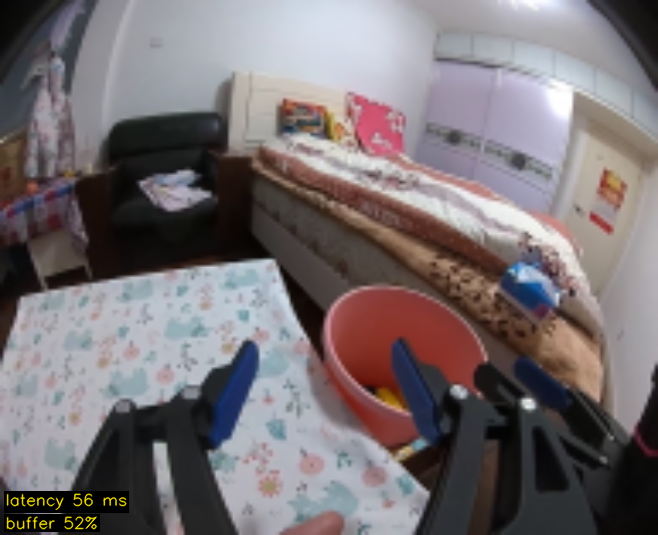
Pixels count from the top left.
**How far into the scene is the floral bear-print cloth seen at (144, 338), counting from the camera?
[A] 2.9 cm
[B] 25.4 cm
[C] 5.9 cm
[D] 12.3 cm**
B

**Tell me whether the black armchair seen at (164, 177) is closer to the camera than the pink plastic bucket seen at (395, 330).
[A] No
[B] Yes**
A

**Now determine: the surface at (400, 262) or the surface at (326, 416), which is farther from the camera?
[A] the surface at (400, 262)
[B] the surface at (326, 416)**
A

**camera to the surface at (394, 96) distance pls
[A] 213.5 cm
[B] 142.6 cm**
A

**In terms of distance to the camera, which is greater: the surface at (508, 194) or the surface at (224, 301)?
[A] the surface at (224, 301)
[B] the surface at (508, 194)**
B

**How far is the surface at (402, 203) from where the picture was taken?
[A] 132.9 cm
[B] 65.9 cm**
B

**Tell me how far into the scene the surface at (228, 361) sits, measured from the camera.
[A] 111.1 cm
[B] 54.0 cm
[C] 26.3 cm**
C

